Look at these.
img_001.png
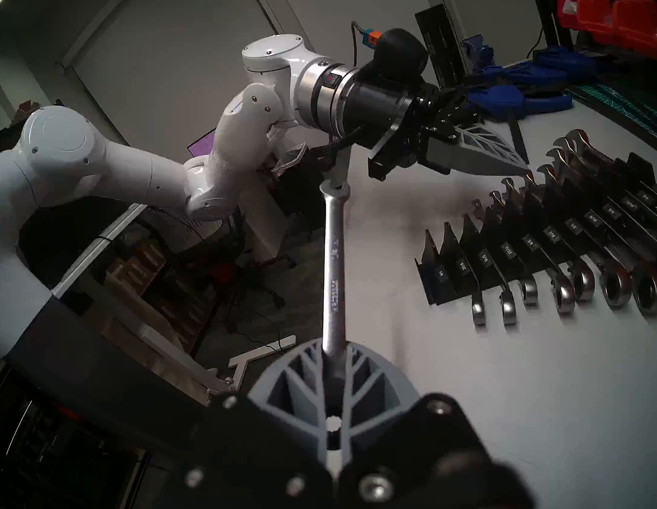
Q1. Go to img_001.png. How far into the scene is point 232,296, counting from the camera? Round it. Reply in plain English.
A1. Somewhere near 215 cm.

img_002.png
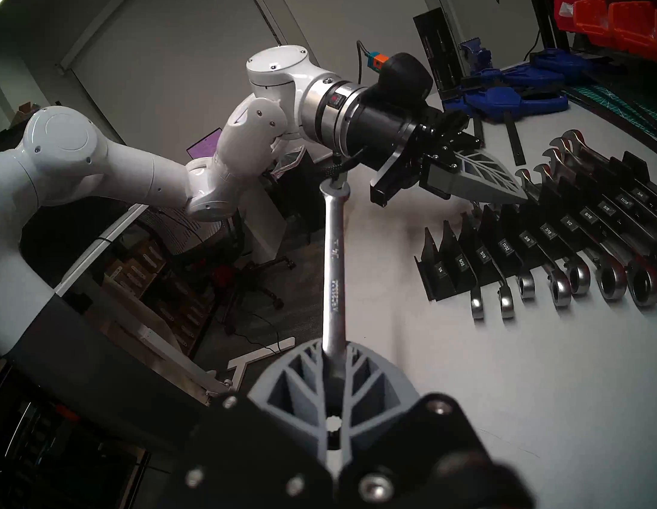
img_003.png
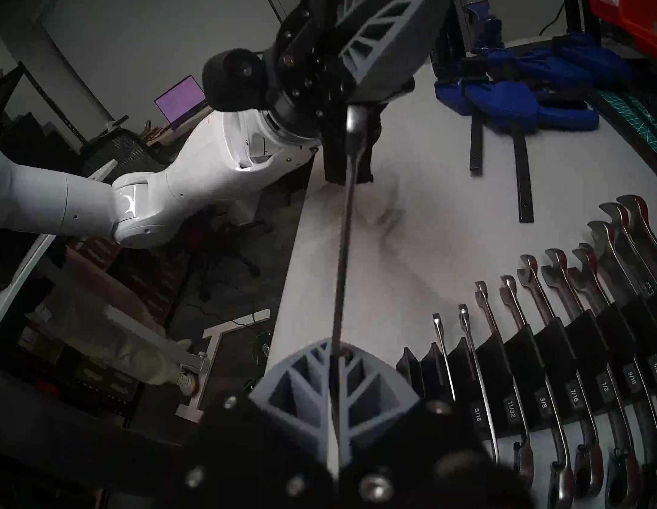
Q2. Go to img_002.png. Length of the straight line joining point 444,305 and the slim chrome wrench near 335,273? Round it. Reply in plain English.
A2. Somewhere around 15 cm.

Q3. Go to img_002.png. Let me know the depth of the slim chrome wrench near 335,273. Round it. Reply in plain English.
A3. 13 cm, roughly.

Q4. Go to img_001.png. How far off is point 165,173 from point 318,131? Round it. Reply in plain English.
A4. 212 cm or so.

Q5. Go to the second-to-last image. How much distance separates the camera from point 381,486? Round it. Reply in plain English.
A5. Depth: 5 cm.

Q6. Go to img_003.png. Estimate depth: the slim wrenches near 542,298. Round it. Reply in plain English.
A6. Maybe 19 cm.

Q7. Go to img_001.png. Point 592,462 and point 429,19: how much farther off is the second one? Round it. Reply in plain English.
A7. I'd say 44 cm.

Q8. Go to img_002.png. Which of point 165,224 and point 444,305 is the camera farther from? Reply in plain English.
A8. Point 165,224 is further.

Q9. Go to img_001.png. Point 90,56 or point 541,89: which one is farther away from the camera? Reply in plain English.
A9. That would be point 90,56.

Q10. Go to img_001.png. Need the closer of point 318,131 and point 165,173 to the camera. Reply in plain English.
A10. Point 165,173 is closer.

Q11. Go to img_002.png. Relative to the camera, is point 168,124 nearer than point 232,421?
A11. no

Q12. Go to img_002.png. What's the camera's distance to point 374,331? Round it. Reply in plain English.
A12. I'd estimate 26 cm.

